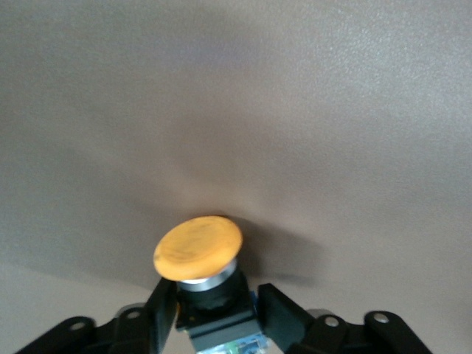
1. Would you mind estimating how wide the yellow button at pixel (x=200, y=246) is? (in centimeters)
3.8
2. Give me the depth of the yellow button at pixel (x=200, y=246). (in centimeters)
12.1
